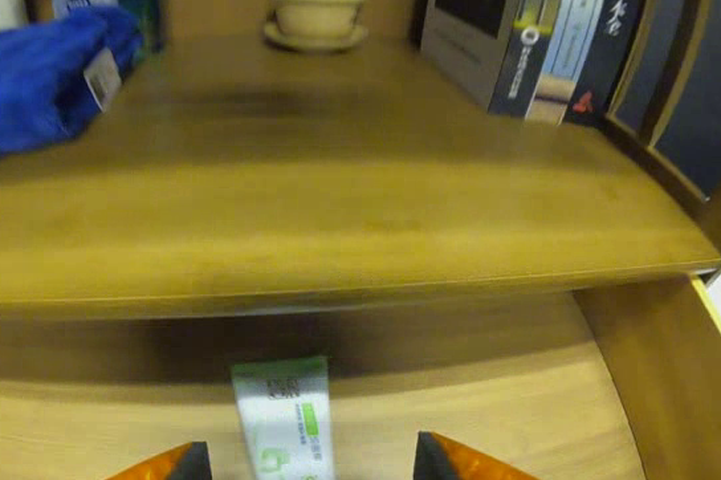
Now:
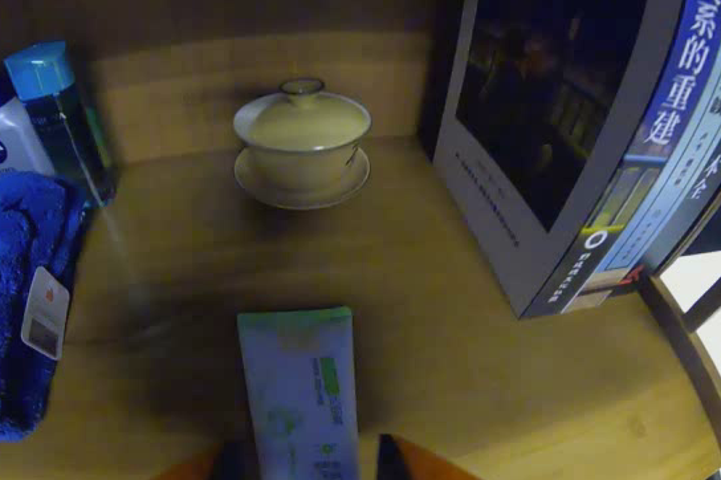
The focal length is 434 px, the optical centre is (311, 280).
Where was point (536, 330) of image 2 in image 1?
[507, 132]
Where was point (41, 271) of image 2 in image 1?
[108, 52]
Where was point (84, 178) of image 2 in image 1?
[144, 29]
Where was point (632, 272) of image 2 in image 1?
[582, 95]
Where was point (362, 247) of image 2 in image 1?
[356, 80]
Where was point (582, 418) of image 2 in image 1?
[555, 176]
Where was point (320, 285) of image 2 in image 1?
[318, 91]
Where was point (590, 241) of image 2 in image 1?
[526, 37]
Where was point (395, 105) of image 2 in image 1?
[392, 12]
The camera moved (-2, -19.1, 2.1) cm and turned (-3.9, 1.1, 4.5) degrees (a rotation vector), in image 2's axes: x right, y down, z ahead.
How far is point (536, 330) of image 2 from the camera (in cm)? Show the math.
In image 1: (507, 132)
Lens distortion: too large to triangulate
Depth ~ 24.6 cm
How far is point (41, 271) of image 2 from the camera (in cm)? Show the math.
In image 1: (108, 52)
Lens distortion: too large to triangulate
Depth ~ 22.4 cm
